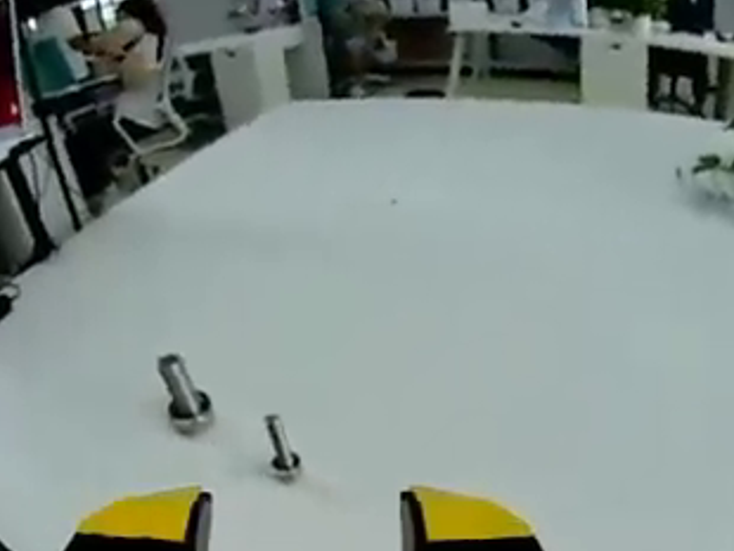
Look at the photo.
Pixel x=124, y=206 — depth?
Around 79.4 cm
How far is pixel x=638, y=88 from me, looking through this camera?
Around 252.1 cm
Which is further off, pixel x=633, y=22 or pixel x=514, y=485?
Pixel x=633, y=22
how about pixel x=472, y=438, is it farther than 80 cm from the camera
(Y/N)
N
